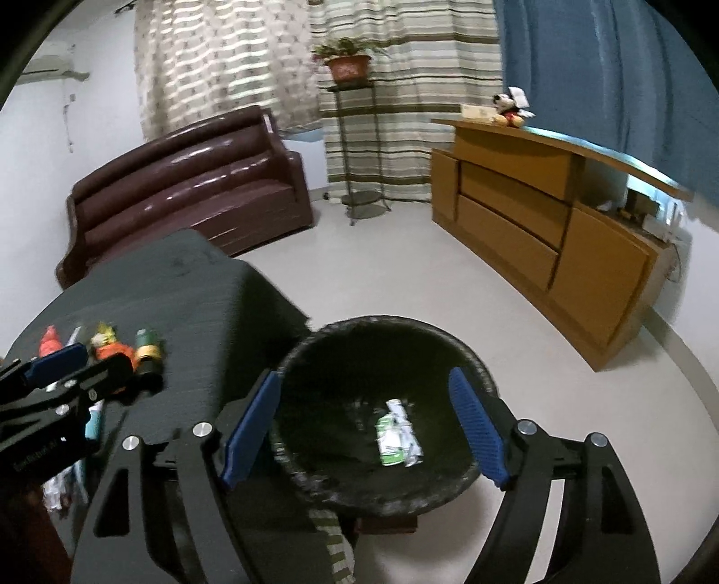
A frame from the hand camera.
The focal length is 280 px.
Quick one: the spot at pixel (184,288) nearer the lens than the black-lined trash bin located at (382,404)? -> yes
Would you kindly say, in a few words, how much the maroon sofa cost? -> Sorry, the photo can't show its price.
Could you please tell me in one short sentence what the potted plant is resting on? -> The potted plant is on a tall, dark, thin-legged stand.
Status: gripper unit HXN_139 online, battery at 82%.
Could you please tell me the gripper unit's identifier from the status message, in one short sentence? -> The gripper unit's identifier is HXN_139.
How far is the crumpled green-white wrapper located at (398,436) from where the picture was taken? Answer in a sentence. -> The crumpled green-white wrapper located at (398,436) is at a depth of 0.318 meters.
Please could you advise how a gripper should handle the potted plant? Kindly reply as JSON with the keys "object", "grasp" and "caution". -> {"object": "potted plant", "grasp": "hold the pot firmly by its sides and keep it upright", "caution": "avoid crushing the leaves or knocking over the stand"}
